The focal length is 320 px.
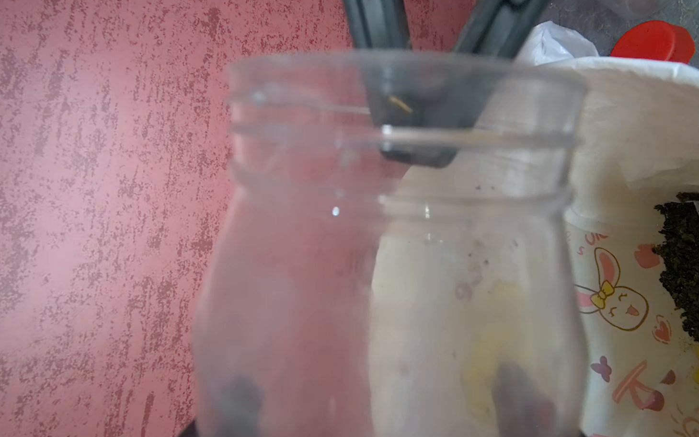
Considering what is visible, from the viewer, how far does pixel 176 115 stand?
0.427 m

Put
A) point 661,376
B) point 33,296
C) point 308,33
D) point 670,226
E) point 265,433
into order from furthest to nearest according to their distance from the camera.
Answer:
point 308,33
point 33,296
point 670,226
point 661,376
point 265,433

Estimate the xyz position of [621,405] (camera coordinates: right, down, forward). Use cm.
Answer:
(19.6, 12.6, 22.5)

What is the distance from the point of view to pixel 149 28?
0.418 meters

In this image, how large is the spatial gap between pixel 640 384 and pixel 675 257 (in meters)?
0.119

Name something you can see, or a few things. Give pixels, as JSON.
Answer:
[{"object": "clear lidless jar", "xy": [392, 259]}]

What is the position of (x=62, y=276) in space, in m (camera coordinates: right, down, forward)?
(-0.311, 0.058, 0.386)

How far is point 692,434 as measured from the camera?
214 millimetres

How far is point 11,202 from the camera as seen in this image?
370 millimetres

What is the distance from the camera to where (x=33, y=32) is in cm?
37.8

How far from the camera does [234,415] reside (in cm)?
8.5

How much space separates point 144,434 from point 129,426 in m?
0.019

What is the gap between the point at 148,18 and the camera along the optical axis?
1.373 ft

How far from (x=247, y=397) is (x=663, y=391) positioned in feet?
0.960

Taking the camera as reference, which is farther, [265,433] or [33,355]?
[33,355]

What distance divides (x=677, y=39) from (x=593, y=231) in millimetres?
213

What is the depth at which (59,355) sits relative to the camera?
1.264 feet

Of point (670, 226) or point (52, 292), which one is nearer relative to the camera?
point (670, 226)
